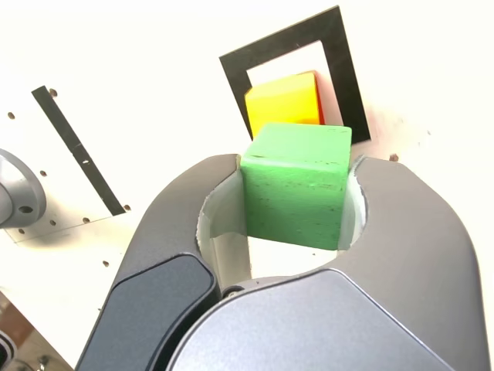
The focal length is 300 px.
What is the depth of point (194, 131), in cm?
28.1
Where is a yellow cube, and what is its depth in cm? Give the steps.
Position in the image: (287, 100)
Opposite edges: (247, 111), (318, 97)
Size in pixels = √((318 - 247)² + (111 - 97)²) = 72 px
Physical size ≈ 4.2 cm
Distance = focal length · physical size / size in pixels = 300 · 4.2 / 72 = 17.5 cm
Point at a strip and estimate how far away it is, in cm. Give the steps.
Position in the image: (42, 96)
Opposite edges: (37, 88), (119, 213)
Size in pixels = √((119 - 37)² + (213 - 88)²) = 149 px
Physical size ≈ 14.9 cm
Distance = focal length · physical size / size in pixels = 300 · 14.9 / 149 = 30.0 cm
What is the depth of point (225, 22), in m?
0.233
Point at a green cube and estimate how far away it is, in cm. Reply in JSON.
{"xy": [294, 165], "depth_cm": 10.6}
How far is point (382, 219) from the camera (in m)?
0.074
